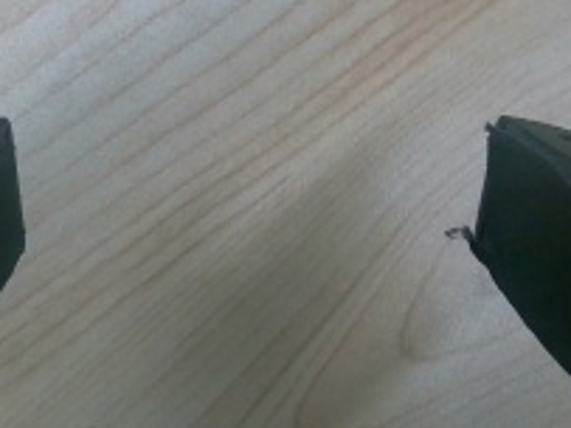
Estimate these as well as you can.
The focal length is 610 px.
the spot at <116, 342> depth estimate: 0.131 m
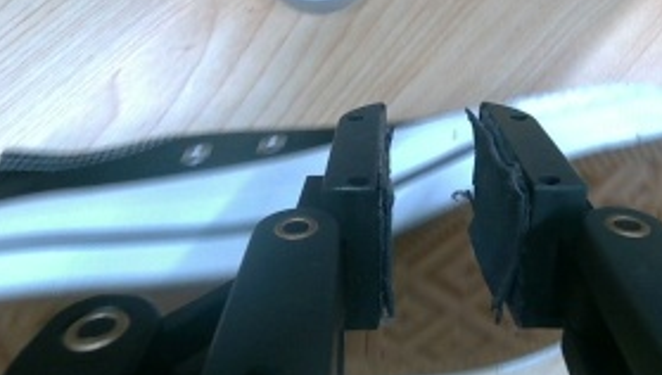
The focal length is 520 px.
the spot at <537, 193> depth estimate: 0.078 m
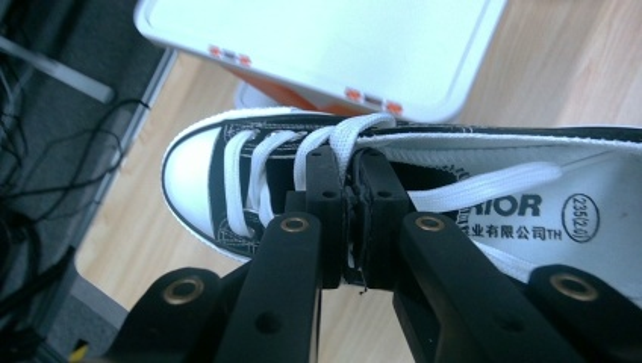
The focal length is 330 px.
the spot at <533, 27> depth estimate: 0.349 m
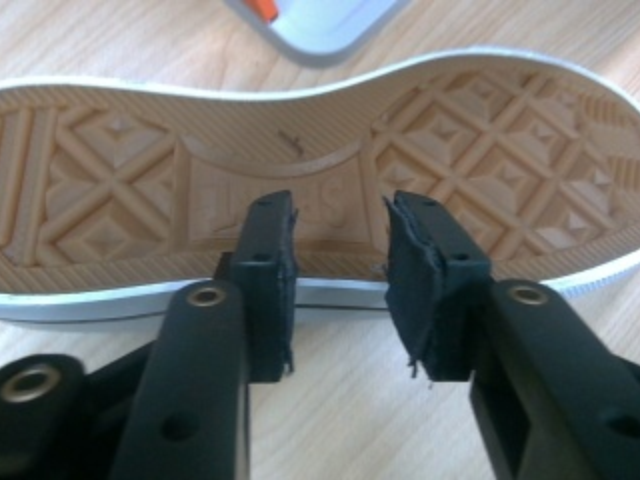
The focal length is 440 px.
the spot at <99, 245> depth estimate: 0.123 m
